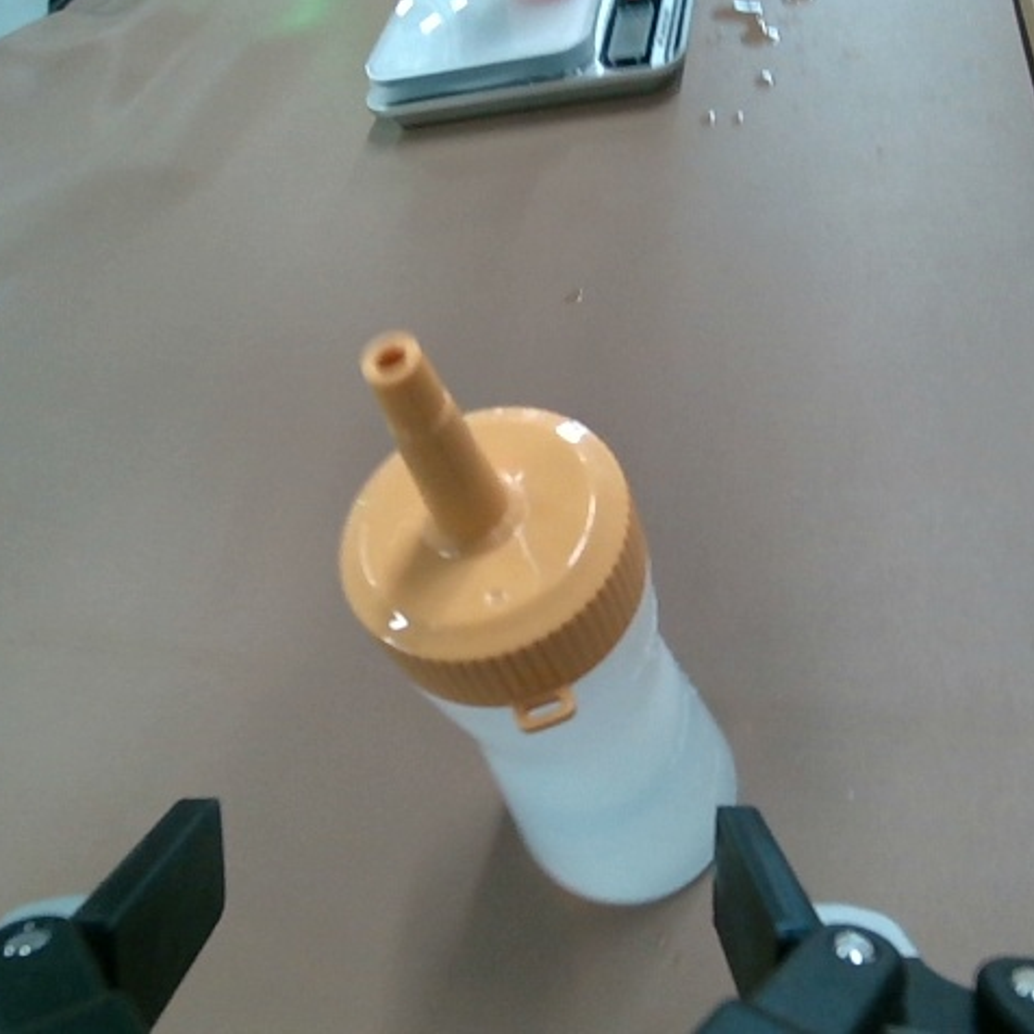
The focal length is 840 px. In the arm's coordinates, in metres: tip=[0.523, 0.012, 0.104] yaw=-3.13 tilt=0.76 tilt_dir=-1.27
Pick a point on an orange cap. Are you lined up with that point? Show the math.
Orange cap: pixel (494, 544)
Going straight down, the gripper lands at: (592, 917)
Offset right in the image ≈ 0.019 m, ignoring height (the point only appears left of the landing spot because of the viewpoint)
Offset up in the image ≈ 0.030 m
Image right, in the arm's axes = (cos(yaw), sin(yaw)) = (cos(-3.13), sin(-3.13)) = (-1.000, -0.012)
Image up, in the arm's axes = (-sin(yaw), cos(yaw)) = (0.012, -1.000)
Move = offset right · image right + offset up · image up = 0.019 · (-1.000, -0.012) + 0.030 · (0.012, -1.000) = (-0.019, -0.030) m
New position = tip + move = (0.523, 0.012) + (-0.019, -0.030) = (0.504, -0.018) m
Distance to move = √((-0.019)² + (-0.030)²) = 0.036 m
Lined up (within 0.02 m)? 0.036 ≥ 0.02, so no
